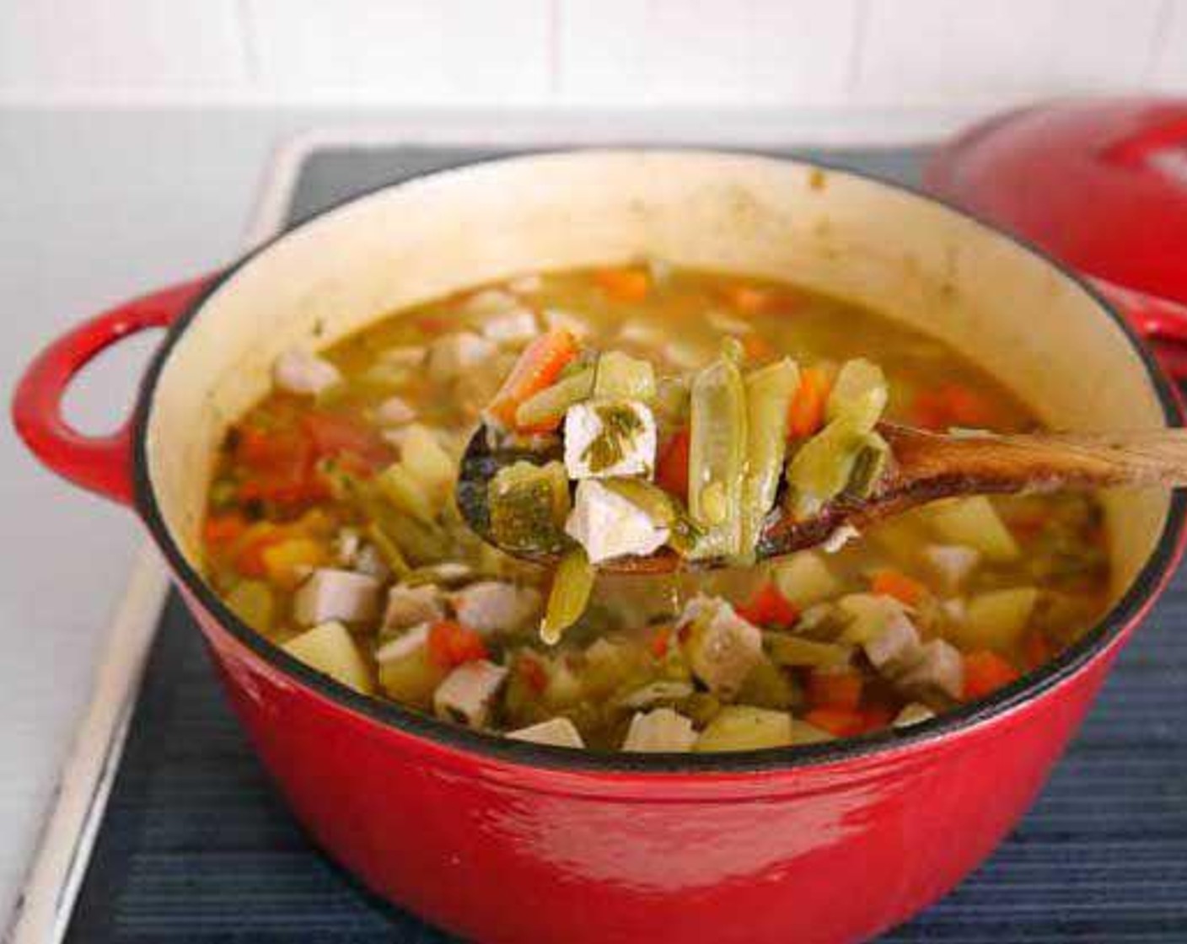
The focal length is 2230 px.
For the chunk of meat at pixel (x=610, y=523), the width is 15 mm.
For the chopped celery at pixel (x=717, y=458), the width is 12 mm.
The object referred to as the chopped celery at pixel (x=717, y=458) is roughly 43 mm long.
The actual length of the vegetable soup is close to 221 mm.
